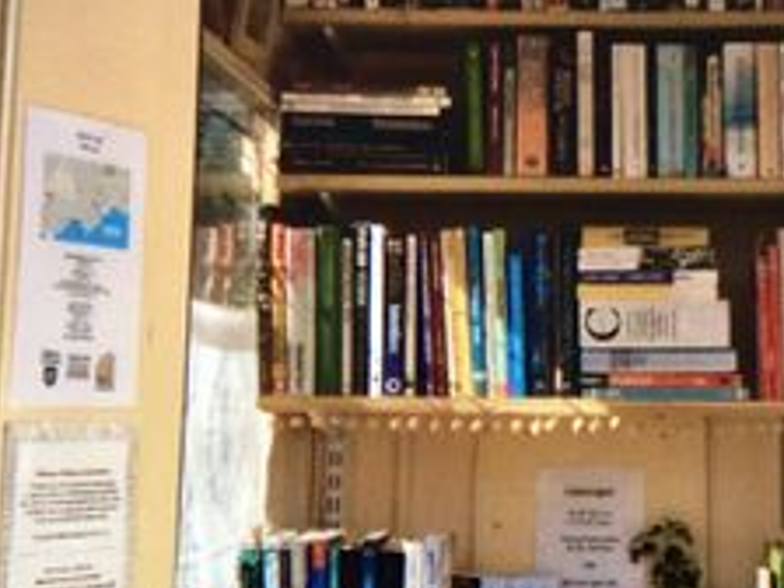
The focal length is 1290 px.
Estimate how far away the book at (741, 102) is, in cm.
254.7
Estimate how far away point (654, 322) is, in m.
2.54
